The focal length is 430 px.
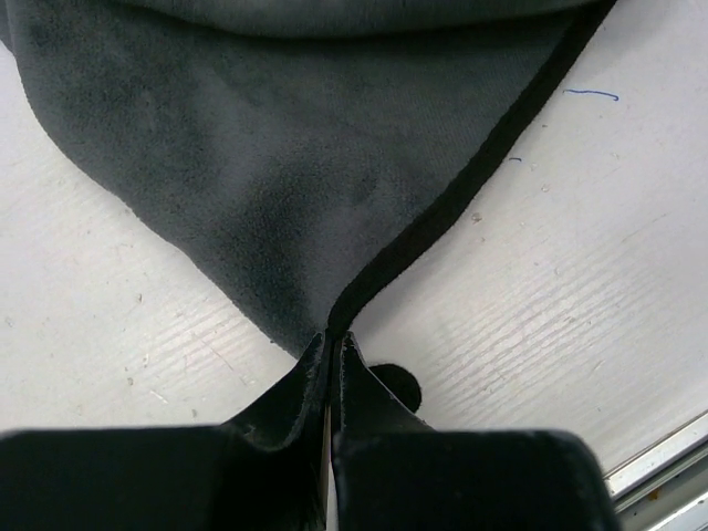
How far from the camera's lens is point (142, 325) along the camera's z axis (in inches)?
7.43

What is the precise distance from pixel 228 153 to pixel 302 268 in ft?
0.19

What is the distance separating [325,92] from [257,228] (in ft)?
0.22

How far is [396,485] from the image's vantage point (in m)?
0.03

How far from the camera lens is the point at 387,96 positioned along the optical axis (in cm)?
18.6

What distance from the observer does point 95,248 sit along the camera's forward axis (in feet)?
0.64

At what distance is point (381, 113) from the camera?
0.607 feet

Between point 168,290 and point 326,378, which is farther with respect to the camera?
point 168,290

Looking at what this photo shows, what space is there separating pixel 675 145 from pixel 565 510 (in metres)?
0.21

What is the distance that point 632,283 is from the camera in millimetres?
178

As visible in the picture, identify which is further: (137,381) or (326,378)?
(137,381)

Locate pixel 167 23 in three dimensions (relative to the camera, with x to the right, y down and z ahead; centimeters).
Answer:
(-8.6, -10.9, 19.0)

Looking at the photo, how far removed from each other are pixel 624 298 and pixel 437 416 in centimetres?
9.2

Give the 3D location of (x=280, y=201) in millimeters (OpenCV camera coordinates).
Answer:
(-32, -27, 172)

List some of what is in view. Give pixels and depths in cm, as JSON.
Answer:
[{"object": "black edging", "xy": [487, 166], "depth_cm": 18.3}]

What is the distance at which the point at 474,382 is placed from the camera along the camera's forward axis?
177 mm

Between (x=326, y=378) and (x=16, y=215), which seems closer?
(x=326, y=378)

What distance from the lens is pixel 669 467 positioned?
0.557ft
